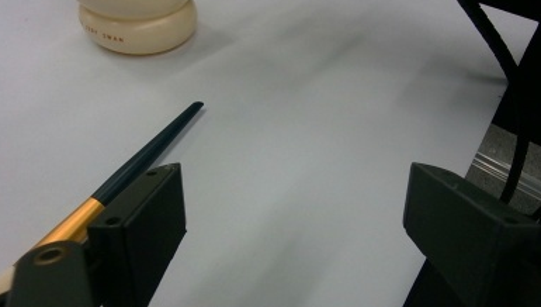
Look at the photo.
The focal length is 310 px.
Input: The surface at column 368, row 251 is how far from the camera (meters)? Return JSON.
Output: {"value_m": 0.18}
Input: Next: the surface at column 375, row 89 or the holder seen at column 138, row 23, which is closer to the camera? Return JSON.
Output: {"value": "holder seen at column 138, row 23"}
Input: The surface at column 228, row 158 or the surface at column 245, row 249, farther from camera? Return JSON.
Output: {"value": "surface at column 228, row 158"}
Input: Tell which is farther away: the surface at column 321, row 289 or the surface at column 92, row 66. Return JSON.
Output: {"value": "surface at column 92, row 66"}
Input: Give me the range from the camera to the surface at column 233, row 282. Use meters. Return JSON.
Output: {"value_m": 0.16}
